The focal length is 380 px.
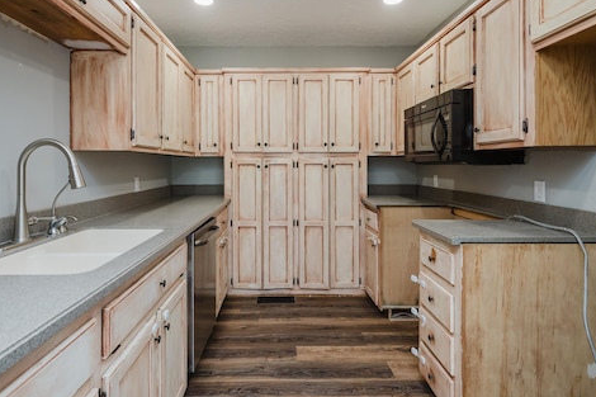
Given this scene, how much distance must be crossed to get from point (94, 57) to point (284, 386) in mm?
2174

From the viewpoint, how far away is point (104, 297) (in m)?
1.03

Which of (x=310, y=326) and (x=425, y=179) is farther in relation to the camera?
(x=425, y=179)

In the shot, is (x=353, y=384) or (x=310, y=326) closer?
(x=353, y=384)

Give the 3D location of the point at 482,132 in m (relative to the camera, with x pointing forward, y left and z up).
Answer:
(2.22, -1.06, 0.38)

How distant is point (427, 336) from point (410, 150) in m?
1.61

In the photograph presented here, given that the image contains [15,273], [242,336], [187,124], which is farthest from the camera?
[187,124]

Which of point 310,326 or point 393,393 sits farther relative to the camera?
point 310,326

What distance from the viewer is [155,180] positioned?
11.6 feet

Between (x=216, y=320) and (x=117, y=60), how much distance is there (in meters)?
2.09

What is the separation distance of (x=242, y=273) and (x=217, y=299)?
2.31 feet

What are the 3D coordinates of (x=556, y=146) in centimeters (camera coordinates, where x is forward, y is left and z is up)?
(185, -122, 25)

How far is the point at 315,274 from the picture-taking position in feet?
12.3

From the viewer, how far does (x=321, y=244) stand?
3740mm

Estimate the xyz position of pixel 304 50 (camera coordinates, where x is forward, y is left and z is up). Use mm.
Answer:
(4064, -69, 1617)

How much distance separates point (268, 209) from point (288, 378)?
175 centimetres

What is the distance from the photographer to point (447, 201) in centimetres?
345

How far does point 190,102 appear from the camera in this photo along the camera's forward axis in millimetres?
3524

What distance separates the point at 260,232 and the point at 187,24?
2081 millimetres

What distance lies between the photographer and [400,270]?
3282 millimetres

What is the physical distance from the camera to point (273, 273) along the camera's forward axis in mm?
3730

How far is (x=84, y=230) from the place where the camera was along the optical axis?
1.89 m

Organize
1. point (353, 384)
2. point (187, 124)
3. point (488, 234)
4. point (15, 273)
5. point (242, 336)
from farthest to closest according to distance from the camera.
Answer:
point (187, 124), point (242, 336), point (353, 384), point (488, 234), point (15, 273)
